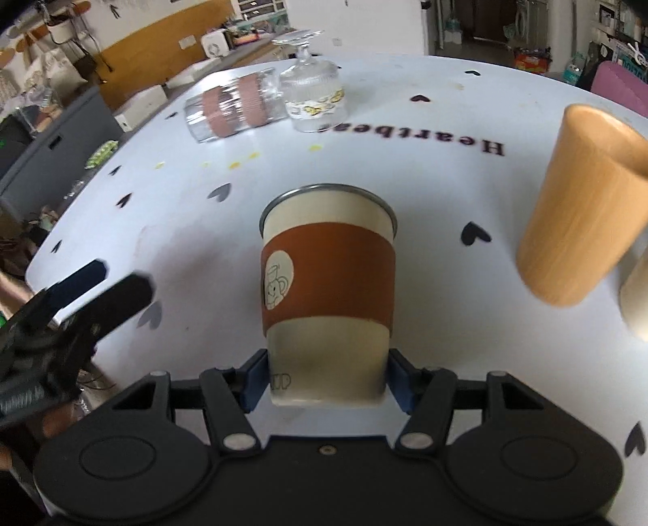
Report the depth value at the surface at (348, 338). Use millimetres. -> 106 mm
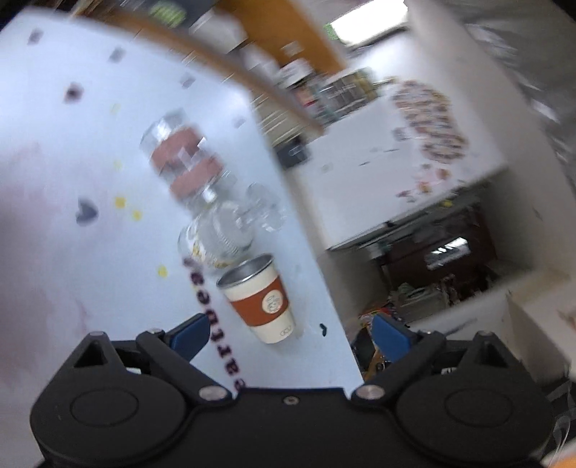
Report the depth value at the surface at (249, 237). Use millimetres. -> 306 mm
